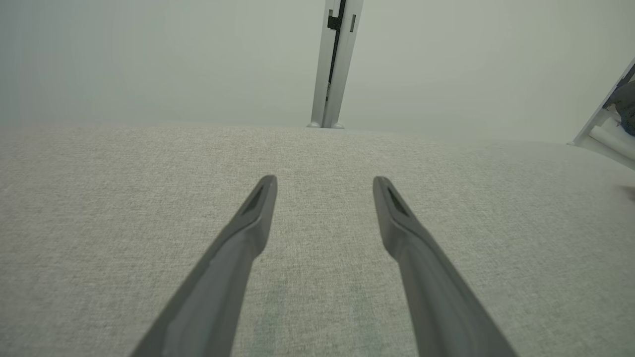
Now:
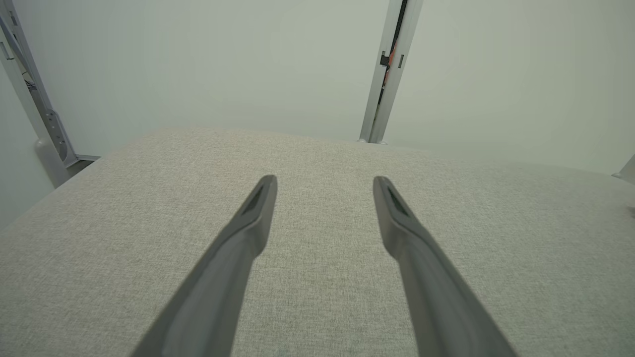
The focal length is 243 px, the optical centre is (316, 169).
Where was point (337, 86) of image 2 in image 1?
[277, 57]
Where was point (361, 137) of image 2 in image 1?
[313, 120]
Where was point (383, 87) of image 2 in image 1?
[333, 57]
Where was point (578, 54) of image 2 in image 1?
[541, 17]
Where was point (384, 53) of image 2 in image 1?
[331, 13]
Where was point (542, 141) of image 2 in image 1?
[503, 114]
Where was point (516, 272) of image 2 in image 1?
[551, 332]
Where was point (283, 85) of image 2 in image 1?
[205, 57]
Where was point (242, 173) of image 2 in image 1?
[91, 199]
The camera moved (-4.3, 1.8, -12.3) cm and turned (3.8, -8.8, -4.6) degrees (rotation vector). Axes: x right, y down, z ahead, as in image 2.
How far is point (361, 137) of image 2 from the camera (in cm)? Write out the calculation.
Same point in image 1: (313, 120)
Lens distortion: small
Without the rotation = (313, 120) rotated by (-3.8, 8.8, 4.6) degrees = (354, 138)
Shift in x = 354 - 361 = -7 px, too small to triangulate
Estimated depth ≈ 78.4 cm
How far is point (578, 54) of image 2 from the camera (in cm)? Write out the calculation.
Same point in image 1: (541, 17)
Lens distortion: too large to triangulate
Estimated depth ≈ 64.0 cm
